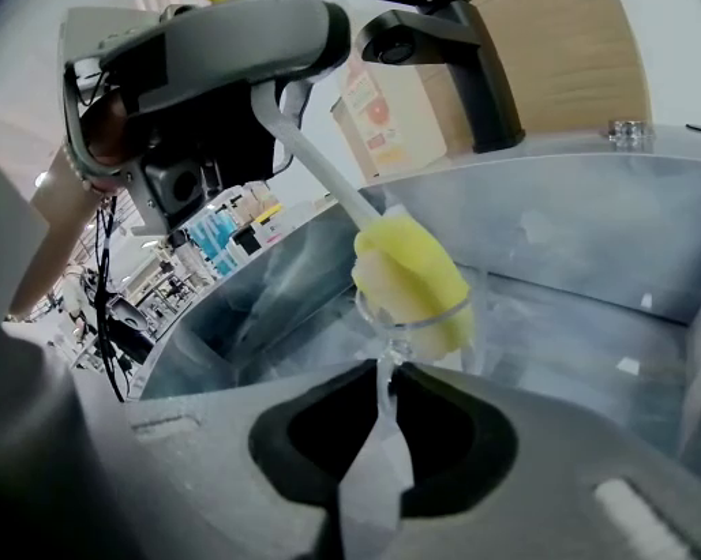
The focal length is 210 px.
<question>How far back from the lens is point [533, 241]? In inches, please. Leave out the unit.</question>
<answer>5</answer>
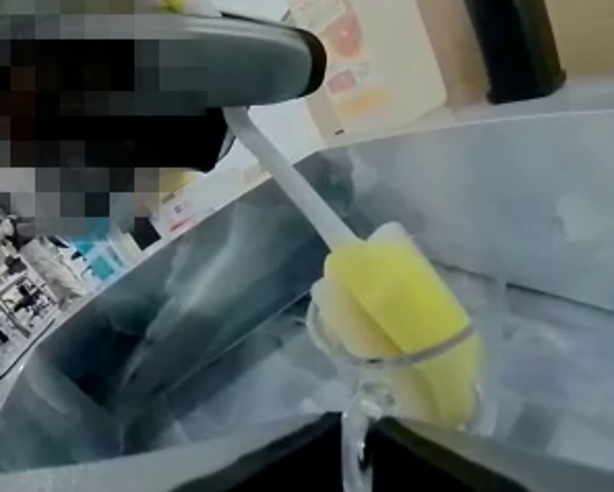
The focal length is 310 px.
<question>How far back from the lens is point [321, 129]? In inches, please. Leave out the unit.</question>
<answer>23</answer>
